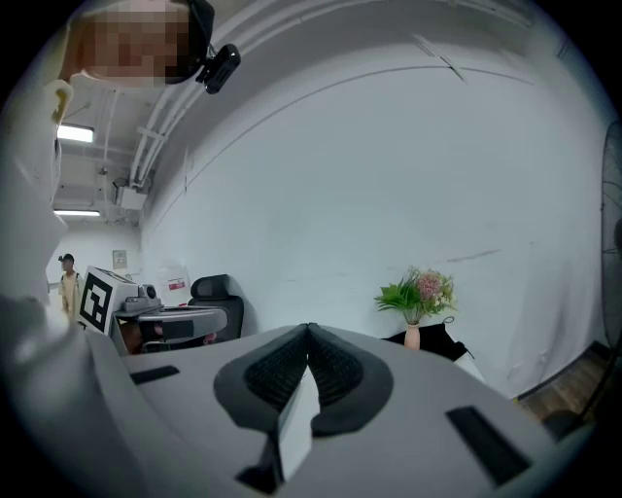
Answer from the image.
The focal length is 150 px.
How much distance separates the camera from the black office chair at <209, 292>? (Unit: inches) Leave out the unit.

34.6

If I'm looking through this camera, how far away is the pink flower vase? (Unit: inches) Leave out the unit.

15.8

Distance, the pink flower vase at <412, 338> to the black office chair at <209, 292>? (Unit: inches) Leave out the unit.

45.4

